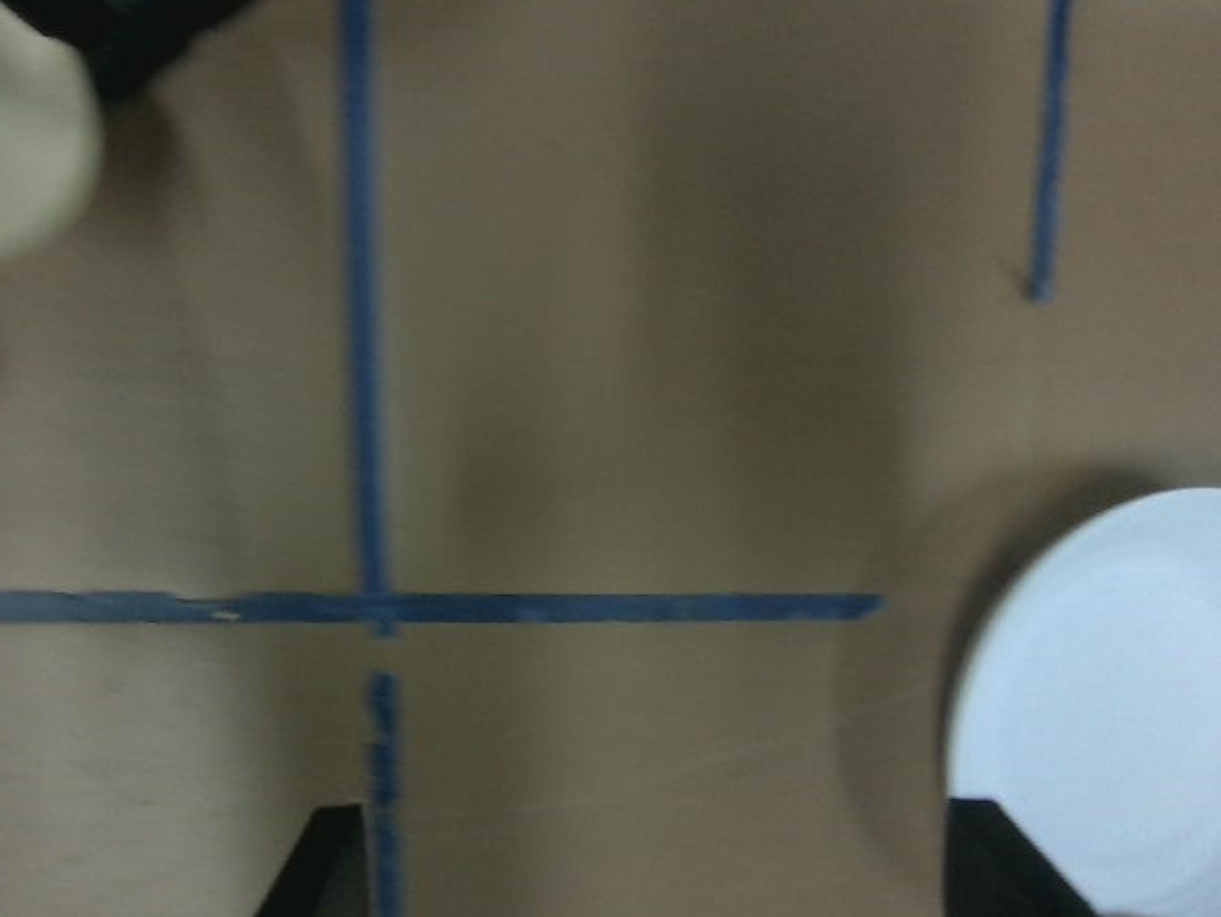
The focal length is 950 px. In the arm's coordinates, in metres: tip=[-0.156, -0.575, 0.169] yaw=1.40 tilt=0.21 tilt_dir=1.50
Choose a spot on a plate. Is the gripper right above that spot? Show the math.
Plate: at (1087, 701)
Going straight down, the gripper lands at: (508, 605)
Gap right in the image ≈ 0.234 m
Gap up in the image ≈ -0.055 m
Image right, in the arm's axes = (cos(yaw), sin(yaw)) = (cos(1.40), sin(1.40)) = (0.170, 0.985)
Image up, in the arm's axes = (-sin(yaw), cos(yaw)) = (-0.985, 0.170)
Move = gap right × image right + gap up × image up = 0.234 × (0.170, 0.985) + (-0.055) × (-0.985, 0.170) = (0.094, 0.221) m
Target = tip + move = (-0.156, -0.575) + (0.094, 0.221) = (-0.062, -0.354) m
Length of the move = √(0.094² + 0.221²) = 0.240 m
Lined up (within 0.02 m)? 0.240 ≥ 0.02, so no
